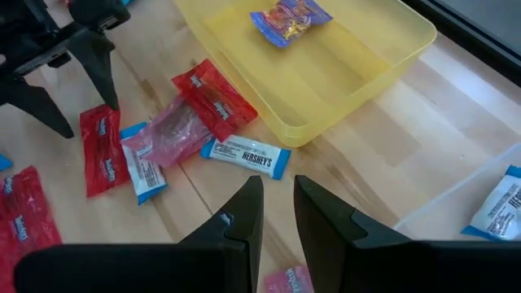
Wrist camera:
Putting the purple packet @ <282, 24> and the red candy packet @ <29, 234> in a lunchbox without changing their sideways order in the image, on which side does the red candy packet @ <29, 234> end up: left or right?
Left.
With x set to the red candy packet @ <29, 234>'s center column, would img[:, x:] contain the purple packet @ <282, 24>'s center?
Yes.
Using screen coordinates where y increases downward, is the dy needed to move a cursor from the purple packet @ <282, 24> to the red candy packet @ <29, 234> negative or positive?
Positive.
